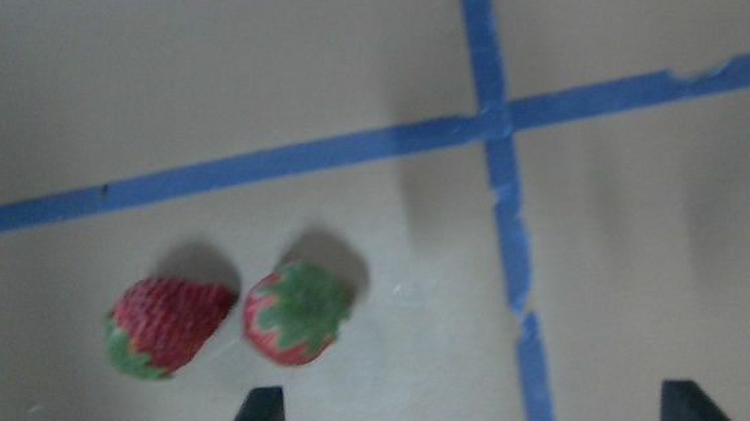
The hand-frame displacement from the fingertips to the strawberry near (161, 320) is 0.094 metres left, 0.009 metres up and 0.033 metres forward.
